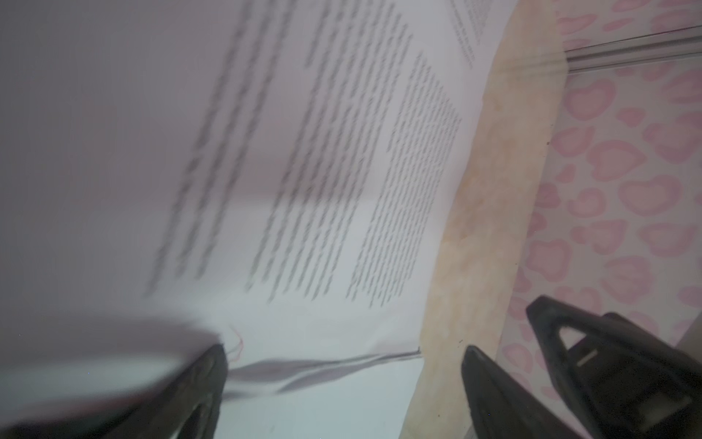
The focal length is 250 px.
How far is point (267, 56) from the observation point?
3.15 inches

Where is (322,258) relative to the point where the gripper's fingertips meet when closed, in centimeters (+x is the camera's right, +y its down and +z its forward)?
(-0.9, -3.4, 2.2)

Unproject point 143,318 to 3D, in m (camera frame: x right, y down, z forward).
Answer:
(-0.058, 0.027, 0.071)

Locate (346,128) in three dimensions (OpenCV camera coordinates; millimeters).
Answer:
(1, -38, 110)

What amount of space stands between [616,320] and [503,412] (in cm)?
15.5

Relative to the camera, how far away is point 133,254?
0.07 m

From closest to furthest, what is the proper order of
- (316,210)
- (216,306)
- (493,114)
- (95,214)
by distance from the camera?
(95,214) → (216,306) → (316,210) → (493,114)

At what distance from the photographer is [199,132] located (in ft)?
0.23

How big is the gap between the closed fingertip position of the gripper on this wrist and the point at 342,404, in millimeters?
82

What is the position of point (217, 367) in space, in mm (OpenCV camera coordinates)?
(-44, 48, 86)

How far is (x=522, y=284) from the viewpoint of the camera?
23.01 inches

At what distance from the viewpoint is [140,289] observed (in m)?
0.07

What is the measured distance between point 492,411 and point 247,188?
0.341ft

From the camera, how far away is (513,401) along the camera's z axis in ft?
0.22

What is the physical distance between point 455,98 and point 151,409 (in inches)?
8.36

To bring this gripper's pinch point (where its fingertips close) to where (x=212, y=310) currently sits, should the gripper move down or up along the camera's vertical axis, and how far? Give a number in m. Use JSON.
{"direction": "up", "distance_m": 0.022}

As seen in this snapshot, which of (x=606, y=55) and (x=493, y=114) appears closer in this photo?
(x=493, y=114)

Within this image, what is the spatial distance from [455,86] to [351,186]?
115 mm

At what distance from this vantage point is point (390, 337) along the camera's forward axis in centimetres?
18.3

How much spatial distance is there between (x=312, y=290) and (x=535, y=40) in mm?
360

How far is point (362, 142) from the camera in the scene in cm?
11.9

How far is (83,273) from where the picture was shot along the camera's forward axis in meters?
0.06

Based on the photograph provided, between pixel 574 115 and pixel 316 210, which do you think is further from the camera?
pixel 574 115

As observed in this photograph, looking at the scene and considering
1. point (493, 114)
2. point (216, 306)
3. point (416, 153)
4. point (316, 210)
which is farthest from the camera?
point (493, 114)

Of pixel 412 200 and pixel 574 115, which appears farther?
pixel 574 115

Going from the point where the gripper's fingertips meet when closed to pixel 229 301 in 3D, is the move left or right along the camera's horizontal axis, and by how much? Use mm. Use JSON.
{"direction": "left", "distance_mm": 40}

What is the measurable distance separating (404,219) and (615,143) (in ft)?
1.90
